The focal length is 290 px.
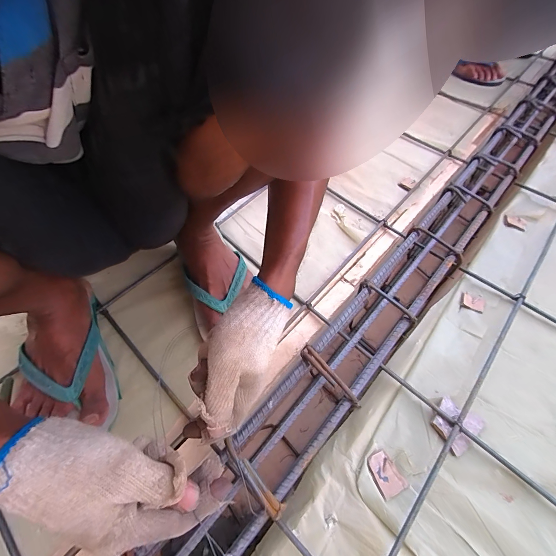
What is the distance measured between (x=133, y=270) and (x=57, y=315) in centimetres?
16.2

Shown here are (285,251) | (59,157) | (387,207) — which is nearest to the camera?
(59,157)

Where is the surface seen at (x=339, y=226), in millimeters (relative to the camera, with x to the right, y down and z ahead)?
(121, -103, 579)

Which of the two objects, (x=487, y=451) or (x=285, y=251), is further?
(x=487, y=451)

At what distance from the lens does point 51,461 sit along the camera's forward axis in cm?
20.5

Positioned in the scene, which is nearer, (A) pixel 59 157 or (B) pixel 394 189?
(A) pixel 59 157

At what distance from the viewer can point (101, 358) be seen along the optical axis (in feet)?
1.398

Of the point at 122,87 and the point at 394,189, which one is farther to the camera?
the point at 394,189

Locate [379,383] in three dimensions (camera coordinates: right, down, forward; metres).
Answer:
(0.153, 0.160, 0.441)

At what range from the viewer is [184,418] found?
0.399 meters

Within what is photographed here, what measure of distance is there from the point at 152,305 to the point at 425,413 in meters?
0.452

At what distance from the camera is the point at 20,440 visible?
0.684ft

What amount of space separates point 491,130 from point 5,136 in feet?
3.145

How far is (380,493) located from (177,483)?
0.869 feet

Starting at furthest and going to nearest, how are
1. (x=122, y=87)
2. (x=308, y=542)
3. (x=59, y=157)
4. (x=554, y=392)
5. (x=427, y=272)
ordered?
(x=427, y=272)
(x=554, y=392)
(x=308, y=542)
(x=59, y=157)
(x=122, y=87)

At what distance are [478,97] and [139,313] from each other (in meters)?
1.010

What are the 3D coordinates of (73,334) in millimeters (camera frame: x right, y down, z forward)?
(-278, 76, 397)

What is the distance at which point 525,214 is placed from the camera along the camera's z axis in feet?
2.027

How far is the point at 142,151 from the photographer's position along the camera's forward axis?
0.224m

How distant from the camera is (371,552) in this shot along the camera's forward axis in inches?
12.99

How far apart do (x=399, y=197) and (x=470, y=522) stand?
0.537 m

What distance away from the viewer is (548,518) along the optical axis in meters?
0.336

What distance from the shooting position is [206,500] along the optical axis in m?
0.245
